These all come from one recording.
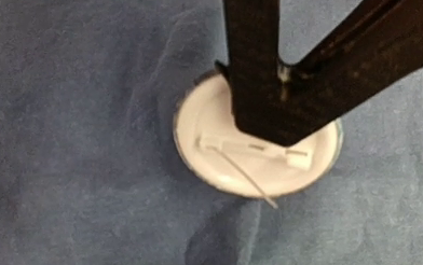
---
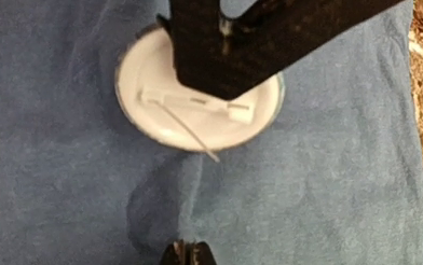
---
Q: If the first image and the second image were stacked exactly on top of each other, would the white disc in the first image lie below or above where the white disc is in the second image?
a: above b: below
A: b
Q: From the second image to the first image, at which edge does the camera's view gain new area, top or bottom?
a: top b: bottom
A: a
